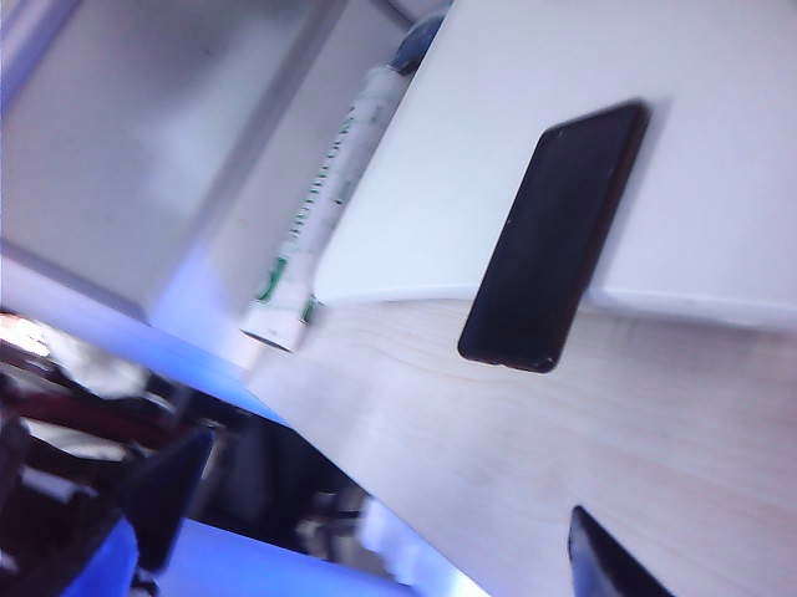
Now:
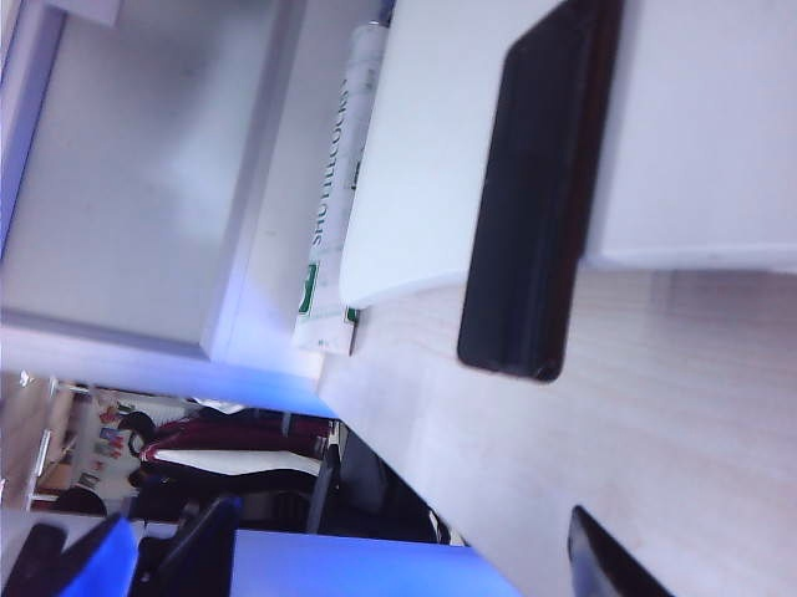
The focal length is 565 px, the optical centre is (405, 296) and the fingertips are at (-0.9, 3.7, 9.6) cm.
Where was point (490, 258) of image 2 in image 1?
[503, 277]
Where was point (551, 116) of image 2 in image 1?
[578, 187]
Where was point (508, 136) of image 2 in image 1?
[536, 194]
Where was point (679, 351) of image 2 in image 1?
[626, 379]
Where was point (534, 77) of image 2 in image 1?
[567, 157]
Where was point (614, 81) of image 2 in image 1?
[632, 175]
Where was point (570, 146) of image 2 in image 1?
[594, 211]
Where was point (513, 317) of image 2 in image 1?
[522, 321]
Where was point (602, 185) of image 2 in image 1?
[611, 243]
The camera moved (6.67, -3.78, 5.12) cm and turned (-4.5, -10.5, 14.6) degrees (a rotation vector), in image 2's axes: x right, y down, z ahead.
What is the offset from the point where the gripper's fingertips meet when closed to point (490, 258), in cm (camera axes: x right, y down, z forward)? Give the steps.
In image 1: (503, 277)
Lens distortion: small
Without the rotation = (503, 277) rotated by (4.5, 10.5, -14.6) degrees = (600, 191)
Shift in x = 600 − 490 = 110 px
Pixels from centre = 600 − 405 = 195 px
Depth = (focal length × move right − pixels from centre × move ahead) ÷ shift = (565 × 6.67 − 195 × 5.12) ÷ 110 = (3768.55 − 998.4) ÷ 110 = 2770.15 ÷ 110 = 25.2 cm
Right of the camera = (x − centre x) × depth ÷ focal length = (490 − 405) × 25.2 ÷ 565 = 3.8 cm
Down from the camera = (y − centre y) × depth ÷ focal length = (258 − 296) × 25.2 ÷ 565 = -1.7 cm
From the fingertips = (right, down, depth) − fingertips = (3.8, -1.7, 25.2) − (-0.9, 3.7, 9.6) = (4.7, -5.4, 15.6) cm
Would closing now pinch that exact spot? no
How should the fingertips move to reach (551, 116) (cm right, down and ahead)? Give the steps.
In image 1: (578, 187)
Lens distortion: small
Without the rotation = (578, 187) rotated by (4.5, 10.5, -14.6) degrees = (660, 72)
Shift in x = 660 − 551 = 109 px
Pixels from centre = 660 − 405 = 255 px
Depth = (focal length × move right − pixels from centre × move ahead) ÷ shift = (565 × 6.67 − 255 × 5.12) ÷ 109 = (3768.55 − 1305.6) ÷ 109 = 2462.95 ÷ 109 = 22.6 cm
Right of the camera = (x − centre x) × depth ÷ focal length = (551 − 405) × 22.6 ÷ 565 = 5.8 cm
Down from the camera = (y − centre y) × depth ÷ focal length = (116 − 296) × 22.6 ÷ 565 = -7.2 cm
From the fingertips = (right, down, depth) − fingertips = (5.8, -7.2, 22.6) − (-0.9, 3.7, 9.6) = (6.7, -10.9, 13.0) cm
Would closing now pinch that exact spot? no
